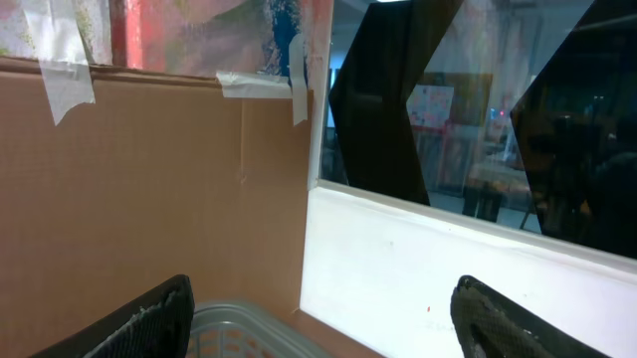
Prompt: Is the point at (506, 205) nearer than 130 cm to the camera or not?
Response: yes

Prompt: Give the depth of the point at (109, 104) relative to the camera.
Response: The depth is 43.7 cm.

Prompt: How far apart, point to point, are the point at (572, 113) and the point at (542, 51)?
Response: 11.7 cm or so.

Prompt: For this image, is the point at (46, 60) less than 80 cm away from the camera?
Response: yes

